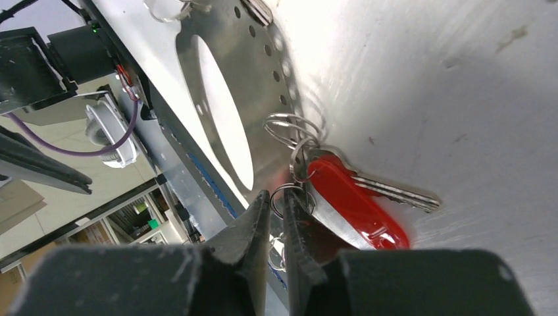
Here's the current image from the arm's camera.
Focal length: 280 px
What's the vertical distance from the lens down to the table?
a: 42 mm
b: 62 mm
b: 62 mm
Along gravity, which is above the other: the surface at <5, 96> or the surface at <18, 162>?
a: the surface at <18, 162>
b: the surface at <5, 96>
b: the surface at <5, 96>
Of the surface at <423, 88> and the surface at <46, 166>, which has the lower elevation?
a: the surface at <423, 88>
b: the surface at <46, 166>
a: the surface at <423, 88>
